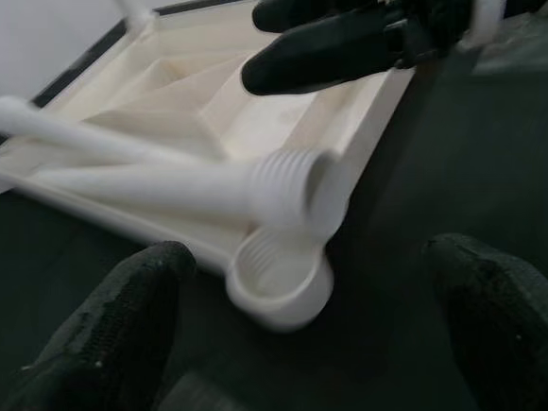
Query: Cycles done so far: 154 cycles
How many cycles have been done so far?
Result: 154 cycles
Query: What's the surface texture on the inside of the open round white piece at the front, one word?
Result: Ridged
Query: Checking: how far is point [536, 63] from the spot at [281, 281]?
Result: approximately 26.2cm
Query: please estimate depth for the spot at [281, 281]
Result: approximately 21.1cm
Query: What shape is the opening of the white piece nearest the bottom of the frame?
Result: It's a round, circular opening.
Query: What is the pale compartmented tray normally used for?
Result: Holding and sorting small items
